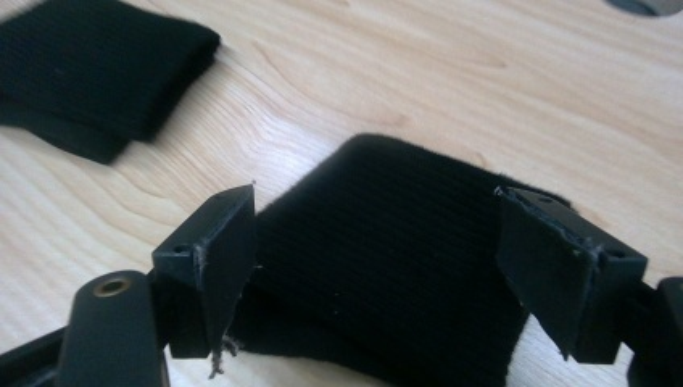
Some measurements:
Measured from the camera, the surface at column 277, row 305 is 11 centimeters away.
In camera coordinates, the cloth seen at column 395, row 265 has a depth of 11 centimeters.
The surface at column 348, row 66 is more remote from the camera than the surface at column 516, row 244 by 9 centimeters.
